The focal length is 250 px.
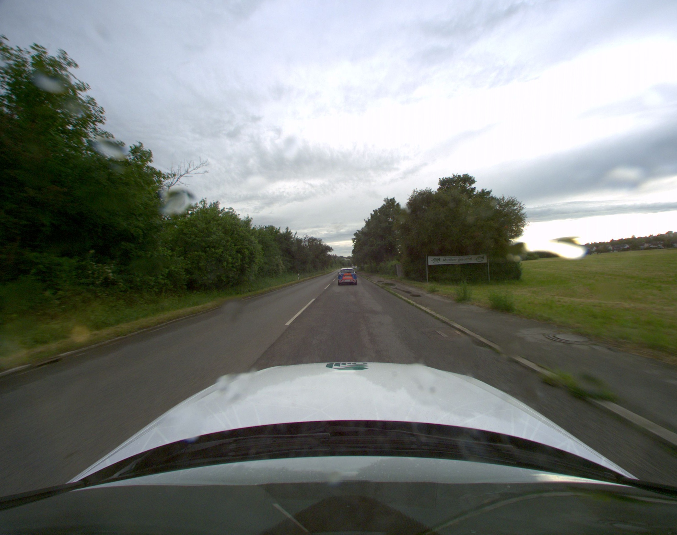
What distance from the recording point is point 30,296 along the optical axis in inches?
270

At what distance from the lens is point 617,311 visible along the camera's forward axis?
670 centimetres

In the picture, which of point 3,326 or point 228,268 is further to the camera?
point 228,268

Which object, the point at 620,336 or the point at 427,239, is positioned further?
the point at 427,239

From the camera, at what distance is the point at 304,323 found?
7322mm

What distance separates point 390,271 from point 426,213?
17344 mm

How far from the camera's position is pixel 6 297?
6.75 m

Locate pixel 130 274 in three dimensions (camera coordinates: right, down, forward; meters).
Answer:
(-9.86, 0.40, 11.73)

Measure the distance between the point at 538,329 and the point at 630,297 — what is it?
28.4ft

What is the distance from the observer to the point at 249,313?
9816 millimetres

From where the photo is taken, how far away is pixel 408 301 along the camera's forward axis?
1107 centimetres

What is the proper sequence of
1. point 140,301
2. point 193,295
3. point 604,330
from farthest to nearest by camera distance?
point 193,295
point 140,301
point 604,330

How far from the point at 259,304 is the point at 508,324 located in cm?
1041

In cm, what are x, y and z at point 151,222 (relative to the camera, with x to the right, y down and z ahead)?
(-1053, -236, 1394)

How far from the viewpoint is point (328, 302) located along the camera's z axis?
1171 cm

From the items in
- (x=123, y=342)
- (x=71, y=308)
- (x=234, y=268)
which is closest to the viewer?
(x=123, y=342)

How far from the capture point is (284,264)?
47.7 m

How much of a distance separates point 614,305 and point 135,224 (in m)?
17.3

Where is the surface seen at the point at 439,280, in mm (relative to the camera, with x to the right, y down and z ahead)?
(8063, 1155, 21109)

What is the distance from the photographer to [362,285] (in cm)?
2345

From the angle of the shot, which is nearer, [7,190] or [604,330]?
[604,330]

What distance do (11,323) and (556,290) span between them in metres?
22.3

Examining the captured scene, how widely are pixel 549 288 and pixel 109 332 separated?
20.7m
